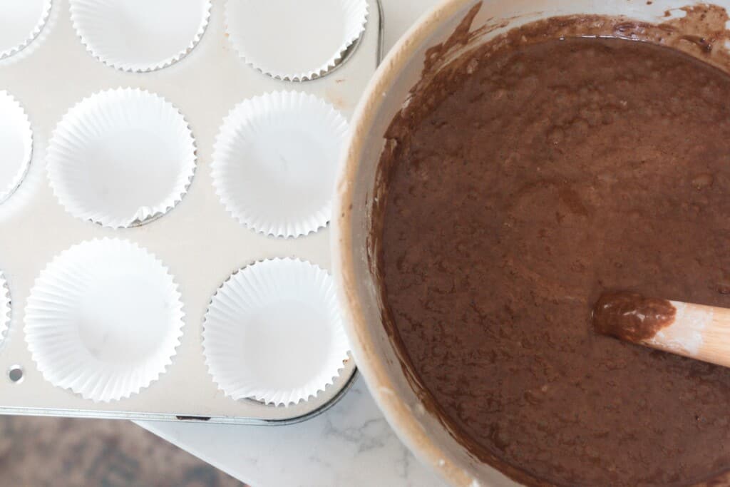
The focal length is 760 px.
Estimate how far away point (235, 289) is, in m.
0.324
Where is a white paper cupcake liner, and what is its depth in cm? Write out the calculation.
Location: (103, 319)
Edges: (70, 388), (139, 247)
Span in the image = sqrt((139 - 70)**2 + (388 - 247)**2) = 157 px
Real span ~ 6.9 cm
Depth = focal length * real span / span in the image = 760 * 6.9 / 157 = 33.4 cm
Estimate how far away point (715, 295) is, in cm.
25.8
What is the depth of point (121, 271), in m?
0.343
